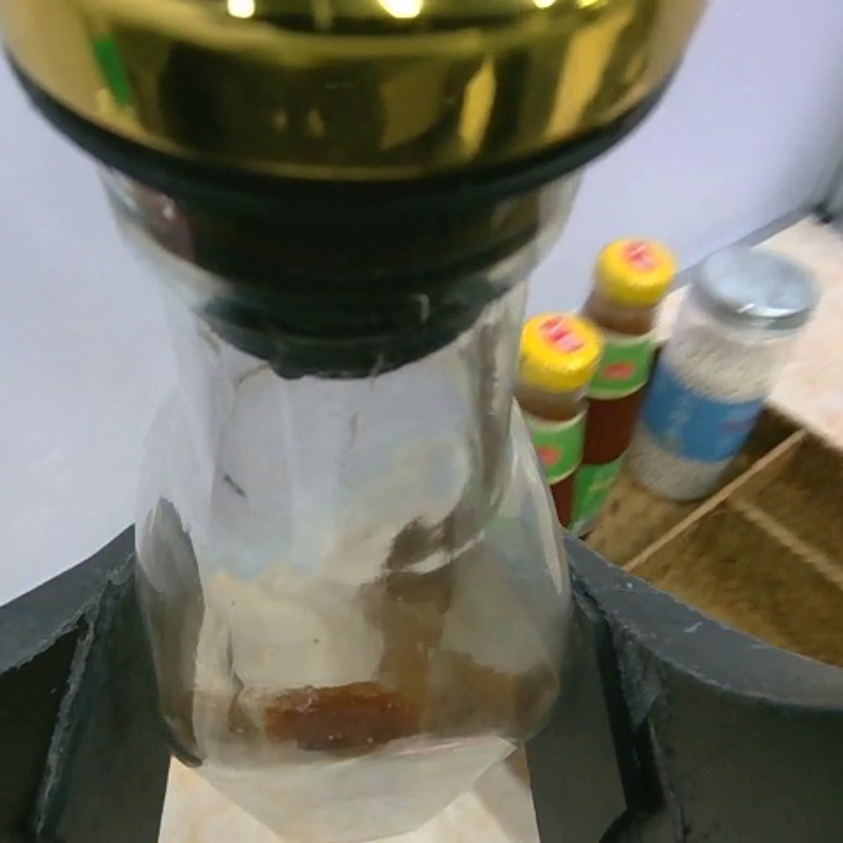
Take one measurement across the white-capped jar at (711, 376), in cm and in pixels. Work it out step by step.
Actual size ≈ 15.7 cm
Opposite edges: (653, 493), (774, 252)
Apparent size = √((774 - 653)² + (493 - 252)²) = 270 px
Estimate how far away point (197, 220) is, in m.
0.052
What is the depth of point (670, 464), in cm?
45.2
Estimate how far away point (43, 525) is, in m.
0.399
